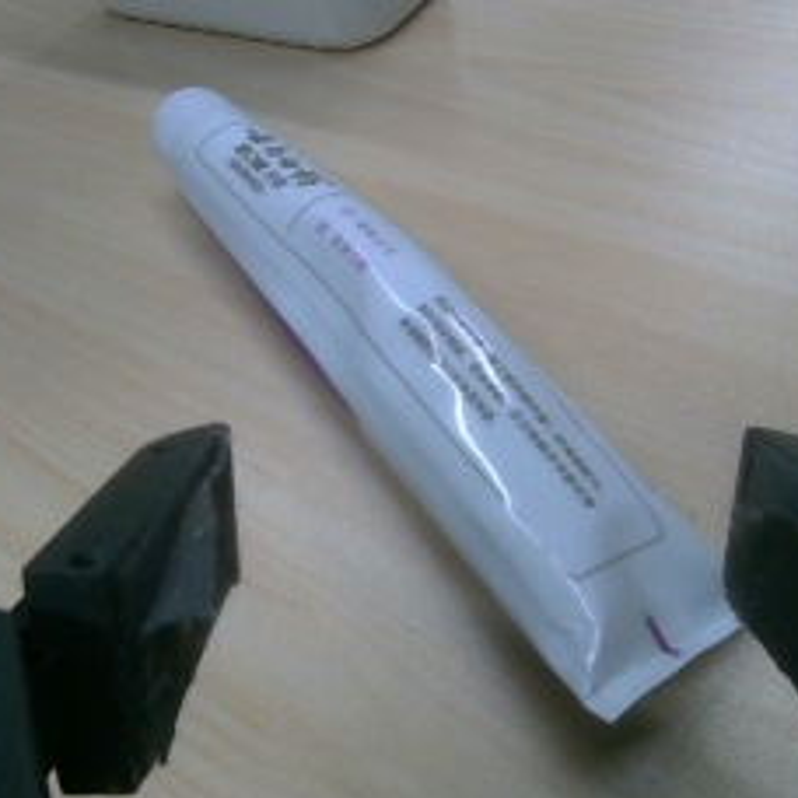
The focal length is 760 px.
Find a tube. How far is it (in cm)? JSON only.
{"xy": [425, 369], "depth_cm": 13.9}
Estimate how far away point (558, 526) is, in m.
0.122
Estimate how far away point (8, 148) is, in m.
0.265
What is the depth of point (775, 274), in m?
0.179
